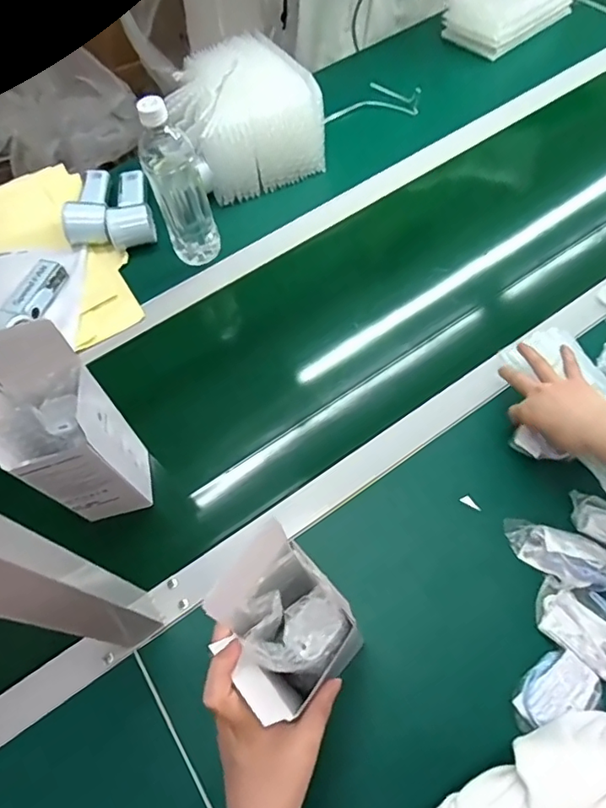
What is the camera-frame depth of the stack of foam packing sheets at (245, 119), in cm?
80.6
